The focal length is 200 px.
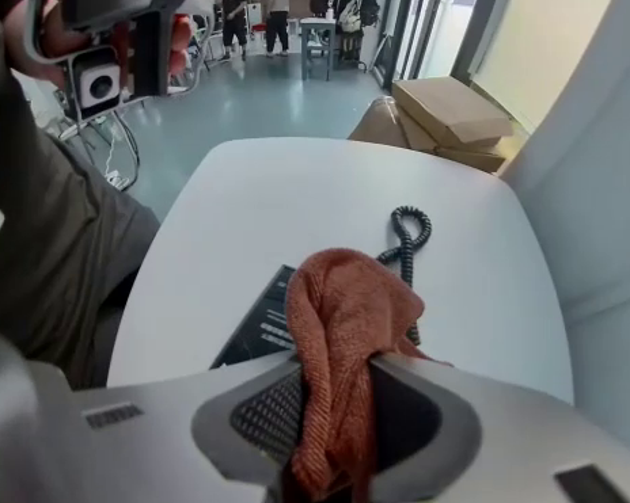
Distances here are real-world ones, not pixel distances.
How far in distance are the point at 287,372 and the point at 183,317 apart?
0.17m

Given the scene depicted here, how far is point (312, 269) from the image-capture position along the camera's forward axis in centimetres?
10.9

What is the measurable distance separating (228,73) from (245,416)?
4023 millimetres

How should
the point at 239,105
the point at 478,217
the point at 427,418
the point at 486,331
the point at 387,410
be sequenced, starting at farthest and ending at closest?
the point at 239,105 > the point at 478,217 > the point at 486,331 > the point at 387,410 > the point at 427,418

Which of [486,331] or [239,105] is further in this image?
[239,105]

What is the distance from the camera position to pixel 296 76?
230.8cm

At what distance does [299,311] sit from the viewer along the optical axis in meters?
0.10

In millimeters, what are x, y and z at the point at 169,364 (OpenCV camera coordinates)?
(-151, 114, 173)

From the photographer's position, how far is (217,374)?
71mm

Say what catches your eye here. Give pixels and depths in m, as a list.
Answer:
- rust-red cloth (342, 311): 0.100 m
- white counter (302, 190): 0.282 m
- black desk phone (255, 320): 0.152 m

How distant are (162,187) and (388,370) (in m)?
1.85

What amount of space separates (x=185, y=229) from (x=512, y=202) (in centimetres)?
54.7

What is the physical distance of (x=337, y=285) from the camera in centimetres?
10.6

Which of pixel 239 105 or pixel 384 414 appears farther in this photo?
pixel 239 105

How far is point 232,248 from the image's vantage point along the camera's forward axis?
0.776 ft

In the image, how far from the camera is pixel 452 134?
0.32 m

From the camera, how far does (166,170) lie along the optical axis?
1.47m

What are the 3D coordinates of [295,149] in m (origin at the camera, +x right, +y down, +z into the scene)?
(-0.036, -0.174, 0.330)
